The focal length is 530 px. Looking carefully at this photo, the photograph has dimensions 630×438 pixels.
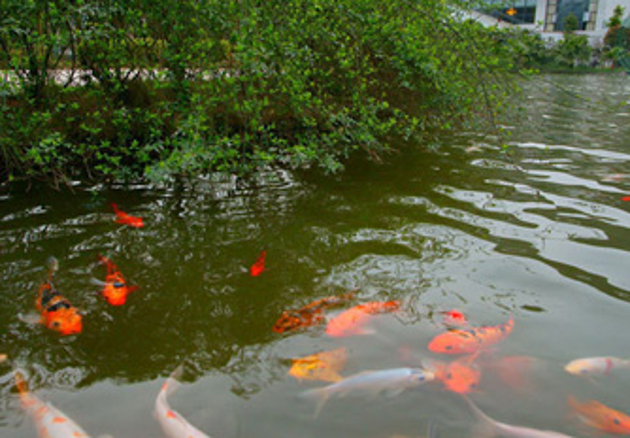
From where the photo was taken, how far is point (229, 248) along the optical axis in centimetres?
473

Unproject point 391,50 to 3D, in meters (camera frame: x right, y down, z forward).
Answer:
(1.02, -2.32, 7.27)

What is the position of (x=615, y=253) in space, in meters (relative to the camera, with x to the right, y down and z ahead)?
(2.54, 0.29, 4.81)

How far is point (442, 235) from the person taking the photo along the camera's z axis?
5.14 m

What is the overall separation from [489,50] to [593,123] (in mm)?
5328

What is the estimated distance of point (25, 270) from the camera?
4147mm

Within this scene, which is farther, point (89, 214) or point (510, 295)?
point (89, 214)

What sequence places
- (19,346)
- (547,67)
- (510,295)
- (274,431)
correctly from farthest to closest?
(547,67), (510,295), (19,346), (274,431)

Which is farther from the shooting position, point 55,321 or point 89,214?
point 89,214

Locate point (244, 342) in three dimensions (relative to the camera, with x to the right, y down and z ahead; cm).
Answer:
(-47, 79, 341)

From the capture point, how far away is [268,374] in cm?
311

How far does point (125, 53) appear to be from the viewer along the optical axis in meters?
6.02

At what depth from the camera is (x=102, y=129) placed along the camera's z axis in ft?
19.7

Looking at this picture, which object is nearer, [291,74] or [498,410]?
[498,410]

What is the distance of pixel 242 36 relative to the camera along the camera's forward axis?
17.9ft

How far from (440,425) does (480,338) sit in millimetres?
849

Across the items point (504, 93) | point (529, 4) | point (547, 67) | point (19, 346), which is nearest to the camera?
point (19, 346)

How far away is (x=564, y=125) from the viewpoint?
11442 millimetres

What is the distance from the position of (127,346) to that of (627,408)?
283 cm

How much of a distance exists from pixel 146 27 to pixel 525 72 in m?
5.78

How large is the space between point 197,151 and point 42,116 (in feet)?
5.73

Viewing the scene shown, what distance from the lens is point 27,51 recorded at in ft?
17.5

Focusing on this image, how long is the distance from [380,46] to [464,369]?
509 centimetres
